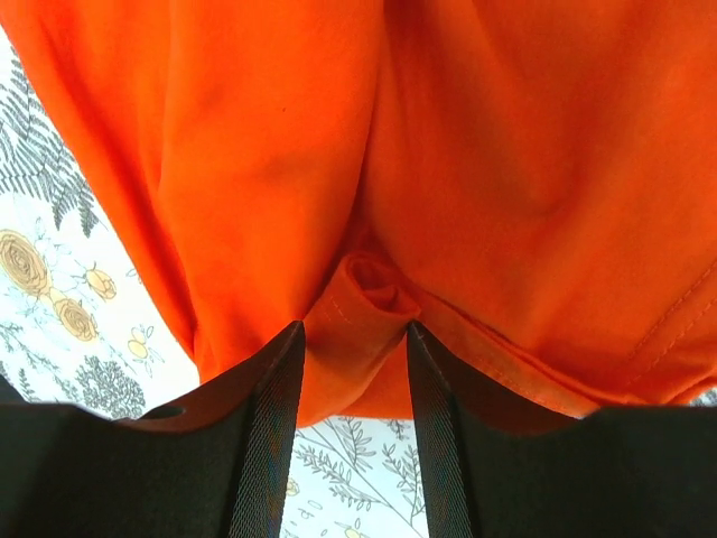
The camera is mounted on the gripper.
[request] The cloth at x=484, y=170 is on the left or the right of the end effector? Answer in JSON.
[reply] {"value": "right"}
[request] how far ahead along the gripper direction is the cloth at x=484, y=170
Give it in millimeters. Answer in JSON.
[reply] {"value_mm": 21}
